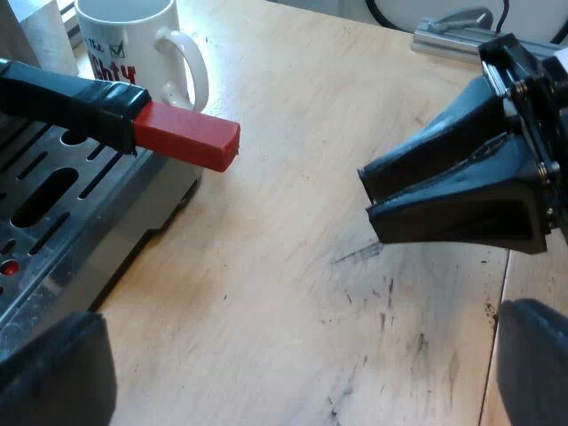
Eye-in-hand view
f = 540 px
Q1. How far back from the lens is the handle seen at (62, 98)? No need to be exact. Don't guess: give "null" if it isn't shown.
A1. Roughly 25 centimetres from the viewpoint.

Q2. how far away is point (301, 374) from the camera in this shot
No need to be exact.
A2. 33 centimetres.

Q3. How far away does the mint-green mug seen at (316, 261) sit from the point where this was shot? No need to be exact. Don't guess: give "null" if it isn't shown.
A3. null

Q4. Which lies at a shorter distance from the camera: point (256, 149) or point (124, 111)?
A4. It's point (124, 111).

